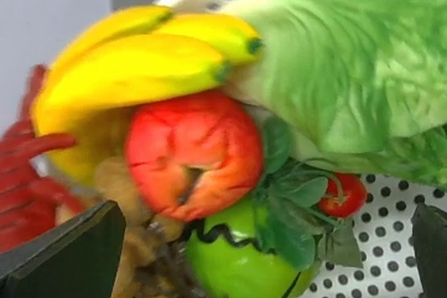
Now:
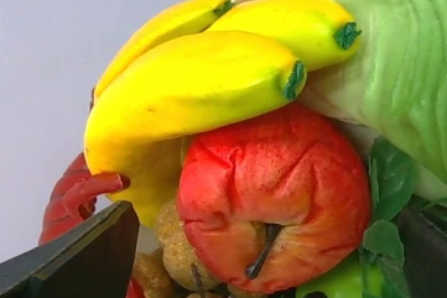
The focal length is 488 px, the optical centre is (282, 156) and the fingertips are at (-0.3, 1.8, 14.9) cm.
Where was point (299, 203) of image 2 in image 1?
[217, 153]
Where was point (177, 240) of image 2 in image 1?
[118, 185]
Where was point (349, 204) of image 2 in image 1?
[249, 156]
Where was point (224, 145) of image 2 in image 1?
[167, 112]
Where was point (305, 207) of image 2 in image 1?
[220, 156]
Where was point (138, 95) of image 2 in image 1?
[107, 73]
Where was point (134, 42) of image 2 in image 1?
[92, 34]
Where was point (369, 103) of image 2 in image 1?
[266, 90]
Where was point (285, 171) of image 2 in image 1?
[208, 131]
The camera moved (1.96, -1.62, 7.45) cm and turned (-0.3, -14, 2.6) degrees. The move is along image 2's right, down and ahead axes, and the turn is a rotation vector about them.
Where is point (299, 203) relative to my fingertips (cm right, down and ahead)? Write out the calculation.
In image 1: (217, 153)
Lens distortion: small
Without the rotation = (217, 153) rotated by (0.3, 14, -2.6) degrees = (337, 151)
Parallax in y = 151 - 203 = -52 px
Pixels from centre = 151 - 156 = -5 px
Depth = (focal length × move down - pixels from centre × move ahead) / parallax = (488 × (-1.62) - (-5) × 7.45) / (-52) = (-790.56 - (-37.25)) / (-52) = -753.31 / (-52) = 14.5 cm
Right of the camera = (x - centre x) × depth / focal length = (299 - 282) × 14.5 / 488 = 0.5 cm
Down from the camera = (y - centre y) × depth / focal length = (203 - 156) × 14.5 / 488 = 1.4 cm
From the fingertips = (right, down, depth) - fingertips = (0.5, 1.4, 14.5) - (-0.3, 1.8, 14.9) = (0.8, -0.4, -0.4) cm
If I closed now, would that point be between the fingertips? yes
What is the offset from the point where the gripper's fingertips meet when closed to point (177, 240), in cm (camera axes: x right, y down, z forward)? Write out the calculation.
In image 1: (118, 185)
Lens distortion: small
Without the rotation = (118, 185) rotated by (0.3, 14, -2.6) degrees = (244, 185)
Parallax in x = 244 - 177 = 67 px
Pixels from centre = 244 - 282 = -38 px
Depth = (focal length × move right - pixels from centre × move ahead) / parallax = (488 × 1.96 - (-38) × 7.45) / 67 = (956.48 - (-283.1)) / 67 = 1239.58 / 67 = 18.5 cm
Right of the camera = (x - centre x) × depth / focal length = (177 - 282) × 18.5 / 488 = -4.0 cm
Down from the camera = (y - centre y) × depth / focal length = (240 - 156) × 18.5 / 488 = 3.2 cm
From the fingertips = (right, down, depth) - fingertips = (-4.0, 3.2, 18.5) - (-0.3, 1.8, 14.9) = (-3.7, 1.4, 3.6) cm
If I closed now, would that point be between the fingertips? no
